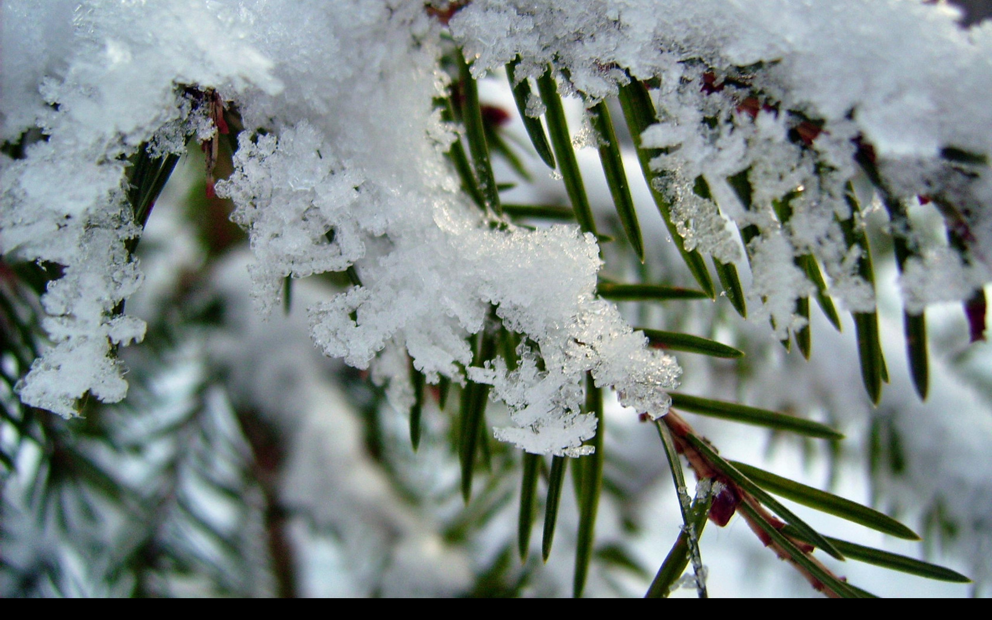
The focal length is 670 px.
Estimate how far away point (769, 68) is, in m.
0.049
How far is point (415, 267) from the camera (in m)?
0.057
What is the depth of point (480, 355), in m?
0.064
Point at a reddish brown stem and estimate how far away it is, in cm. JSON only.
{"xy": [737, 497], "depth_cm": 5.5}
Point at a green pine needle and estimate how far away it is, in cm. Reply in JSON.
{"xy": [825, 503], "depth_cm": 5.7}
